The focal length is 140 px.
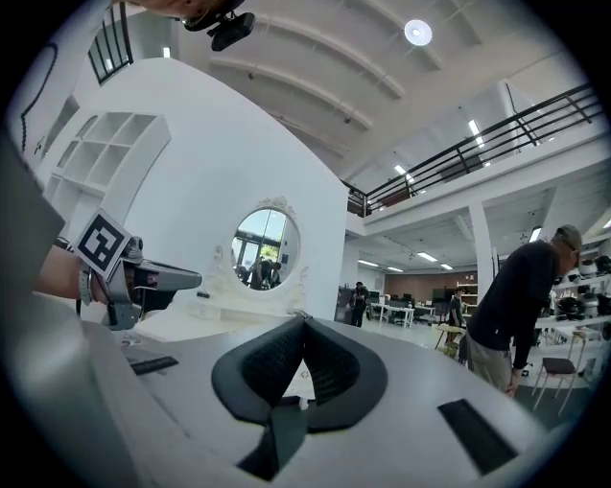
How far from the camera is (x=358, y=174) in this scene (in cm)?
468.2

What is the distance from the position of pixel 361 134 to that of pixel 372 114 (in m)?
0.760

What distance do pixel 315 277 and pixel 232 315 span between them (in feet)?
2.024

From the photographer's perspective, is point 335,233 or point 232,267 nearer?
point 232,267

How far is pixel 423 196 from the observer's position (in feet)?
6.721

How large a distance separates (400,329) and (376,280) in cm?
204.1

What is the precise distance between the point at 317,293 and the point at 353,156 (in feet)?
16.785

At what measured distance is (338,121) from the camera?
3.650 metres

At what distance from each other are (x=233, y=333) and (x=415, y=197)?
3.087 m

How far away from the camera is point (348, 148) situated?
463.7 cm

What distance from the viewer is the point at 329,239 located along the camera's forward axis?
1.176 meters

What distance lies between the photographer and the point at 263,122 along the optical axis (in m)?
1.054

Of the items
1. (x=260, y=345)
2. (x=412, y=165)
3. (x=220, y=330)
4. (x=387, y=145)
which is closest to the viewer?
(x=260, y=345)

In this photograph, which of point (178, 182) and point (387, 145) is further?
point (387, 145)

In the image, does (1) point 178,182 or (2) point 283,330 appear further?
(1) point 178,182

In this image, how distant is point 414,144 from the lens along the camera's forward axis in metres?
3.107

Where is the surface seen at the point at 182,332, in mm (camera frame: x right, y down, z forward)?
(-549, 397, 473)

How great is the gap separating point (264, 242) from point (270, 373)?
36.71 inches

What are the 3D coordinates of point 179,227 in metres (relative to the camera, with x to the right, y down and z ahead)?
(-0.739, -0.095, 0.693)

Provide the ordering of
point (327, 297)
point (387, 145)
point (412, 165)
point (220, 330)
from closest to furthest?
point (220, 330)
point (327, 297)
point (387, 145)
point (412, 165)

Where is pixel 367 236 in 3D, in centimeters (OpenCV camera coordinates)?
(152.9, -18.7, 338.1)

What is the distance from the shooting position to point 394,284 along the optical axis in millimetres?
5629

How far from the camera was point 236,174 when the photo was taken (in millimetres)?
885
